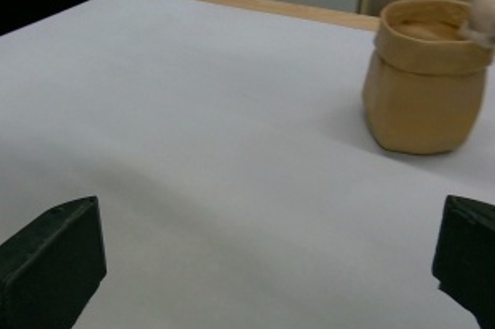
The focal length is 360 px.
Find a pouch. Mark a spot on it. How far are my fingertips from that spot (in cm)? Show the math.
Where the fingertips would meet: at (265, 205), depth ≈ 11.2 cm
Pouch: at (428, 82), depth ≈ 20.8 cm
Forward = object depth - fingertip depth = 20.8 - 11.2 = 9.6 cm
Right of the fingertips ≈ 10.4 cm
Down from the fingertips ≈ -6.7 cm
Total distance = √(forward² + right² + down²) = √(9.6² + 10.4² + (-6.7)²) = 15.7 cm
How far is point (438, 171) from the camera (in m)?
0.23
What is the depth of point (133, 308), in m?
0.18
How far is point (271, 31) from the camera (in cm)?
41.1
